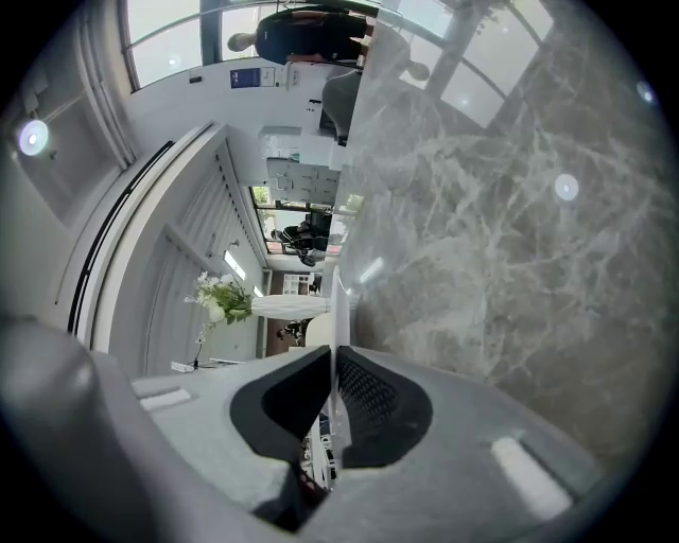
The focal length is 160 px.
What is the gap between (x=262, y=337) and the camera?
4.669m

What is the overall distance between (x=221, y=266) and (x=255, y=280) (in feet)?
6.344

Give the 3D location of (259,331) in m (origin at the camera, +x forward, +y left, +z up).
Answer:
(4.709, 2.495, -1.957)

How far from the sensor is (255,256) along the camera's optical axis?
196.24 inches

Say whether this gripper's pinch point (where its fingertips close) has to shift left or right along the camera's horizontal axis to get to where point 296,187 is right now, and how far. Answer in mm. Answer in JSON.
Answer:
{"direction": "left", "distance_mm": 742}

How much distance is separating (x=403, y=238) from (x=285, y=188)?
3.217m

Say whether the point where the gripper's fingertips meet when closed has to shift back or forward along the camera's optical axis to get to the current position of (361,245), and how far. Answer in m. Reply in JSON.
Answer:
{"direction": "forward", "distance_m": 0.091}

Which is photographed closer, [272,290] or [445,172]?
[445,172]

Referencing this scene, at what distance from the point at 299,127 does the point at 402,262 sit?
3.144 meters

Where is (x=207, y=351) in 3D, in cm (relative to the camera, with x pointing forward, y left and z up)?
(233.2, 242.2, -151.4)

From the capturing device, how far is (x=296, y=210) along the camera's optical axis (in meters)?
4.170

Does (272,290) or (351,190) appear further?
(272,290)

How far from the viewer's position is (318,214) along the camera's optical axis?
366.7cm

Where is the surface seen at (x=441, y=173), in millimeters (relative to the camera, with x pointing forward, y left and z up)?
(71, -58, 54)

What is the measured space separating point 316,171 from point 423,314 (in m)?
2.997

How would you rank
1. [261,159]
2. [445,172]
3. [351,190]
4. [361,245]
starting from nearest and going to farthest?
[445,172], [361,245], [351,190], [261,159]

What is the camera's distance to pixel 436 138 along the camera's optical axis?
7.0 centimetres

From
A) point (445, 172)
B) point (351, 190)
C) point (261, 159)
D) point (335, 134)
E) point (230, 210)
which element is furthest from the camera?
point (230, 210)

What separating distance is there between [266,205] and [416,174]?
4.648 m

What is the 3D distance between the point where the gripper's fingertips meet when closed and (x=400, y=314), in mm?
58

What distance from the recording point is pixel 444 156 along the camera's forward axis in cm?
6.8

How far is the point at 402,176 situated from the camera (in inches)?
4.23

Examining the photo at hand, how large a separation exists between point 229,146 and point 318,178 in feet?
5.959

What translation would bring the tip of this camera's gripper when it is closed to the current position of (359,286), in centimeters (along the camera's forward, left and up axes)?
(9.3, -3.5, 3.3)

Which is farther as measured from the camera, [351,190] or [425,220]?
[351,190]

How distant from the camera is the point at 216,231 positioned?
275.8cm

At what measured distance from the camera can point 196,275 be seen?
2182mm
